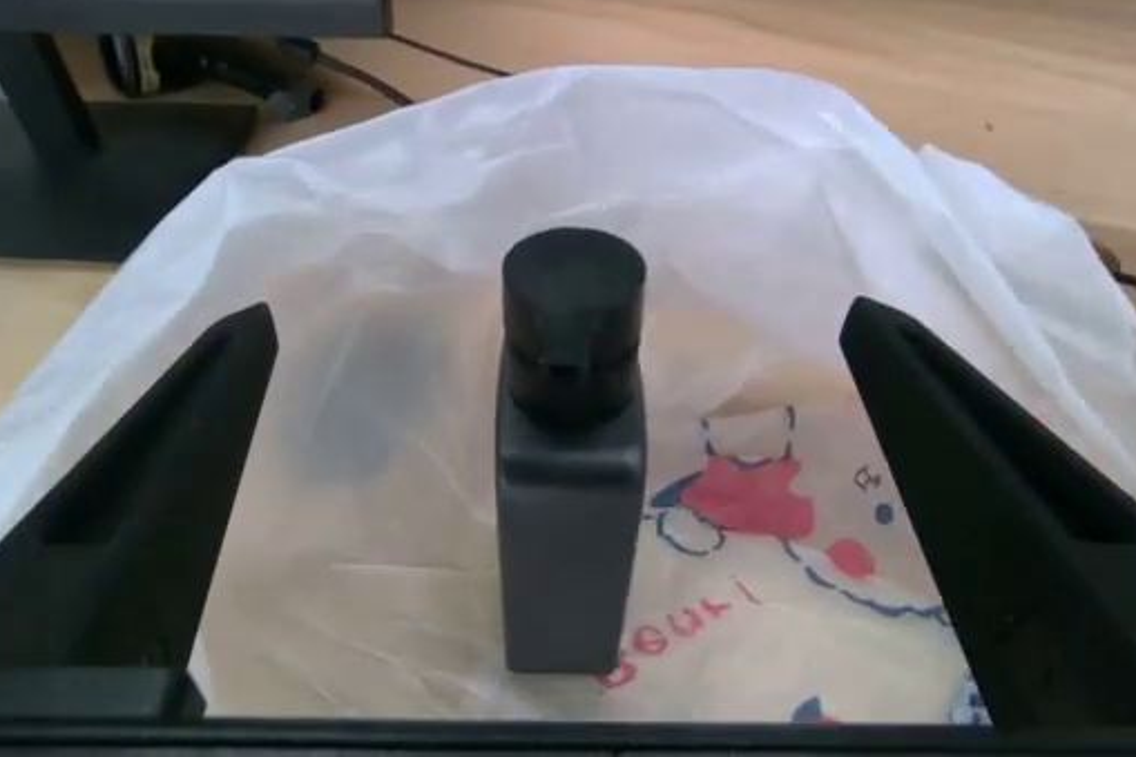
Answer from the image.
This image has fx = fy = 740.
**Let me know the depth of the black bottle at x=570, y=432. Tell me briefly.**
The black bottle at x=570, y=432 lies at roughly 16.6 cm from the camera.

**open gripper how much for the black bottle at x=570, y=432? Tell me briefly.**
The width across the black bottle at x=570, y=432 works out to 3.3 cm.

